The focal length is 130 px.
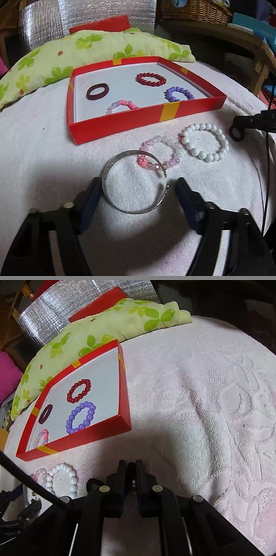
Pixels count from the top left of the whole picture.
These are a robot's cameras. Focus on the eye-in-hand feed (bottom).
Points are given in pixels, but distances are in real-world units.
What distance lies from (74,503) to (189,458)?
10.1 centimetres

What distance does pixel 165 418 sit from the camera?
0.477ft

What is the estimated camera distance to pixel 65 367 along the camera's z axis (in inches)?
14.39

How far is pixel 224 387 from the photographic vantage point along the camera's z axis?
0.142 m

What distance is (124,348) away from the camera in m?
0.314

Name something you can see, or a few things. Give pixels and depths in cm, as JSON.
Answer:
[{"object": "pale pink towel", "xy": [222, 411], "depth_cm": 12.3}]

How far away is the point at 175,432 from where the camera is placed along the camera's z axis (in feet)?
0.429

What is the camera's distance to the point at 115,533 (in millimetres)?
87

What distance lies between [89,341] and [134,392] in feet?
0.927

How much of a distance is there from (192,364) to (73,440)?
0.211 metres

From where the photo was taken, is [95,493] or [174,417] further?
[174,417]

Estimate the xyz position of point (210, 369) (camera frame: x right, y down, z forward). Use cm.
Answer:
(11.2, -7.7, 17.0)

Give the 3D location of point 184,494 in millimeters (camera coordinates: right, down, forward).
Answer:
(41, 64, 91)

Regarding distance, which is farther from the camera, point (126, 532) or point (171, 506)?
point (126, 532)

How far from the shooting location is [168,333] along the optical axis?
29.6 cm

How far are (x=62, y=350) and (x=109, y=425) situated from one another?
39.2cm

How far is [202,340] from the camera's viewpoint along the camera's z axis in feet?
0.752

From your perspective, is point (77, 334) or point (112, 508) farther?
point (77, 334)
